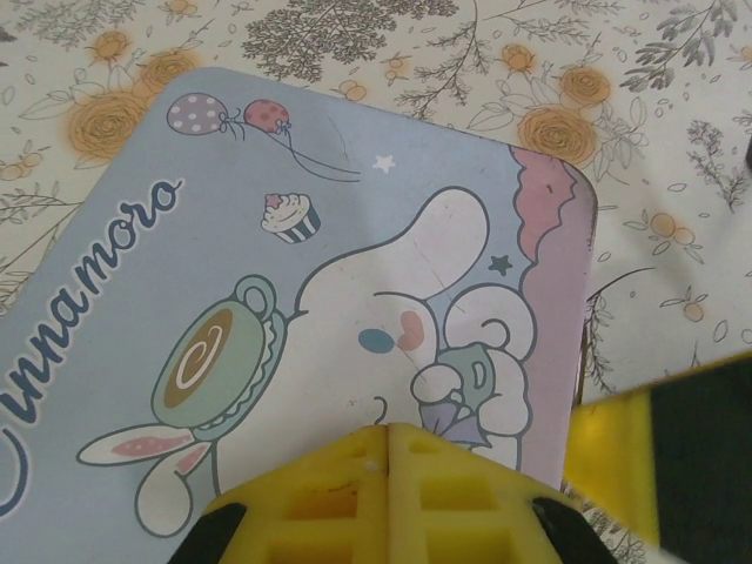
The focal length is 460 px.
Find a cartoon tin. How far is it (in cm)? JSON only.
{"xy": [295, 235], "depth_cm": 11.4}
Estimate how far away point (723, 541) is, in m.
0.094
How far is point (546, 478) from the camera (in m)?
0.095
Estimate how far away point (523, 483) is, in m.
0.067
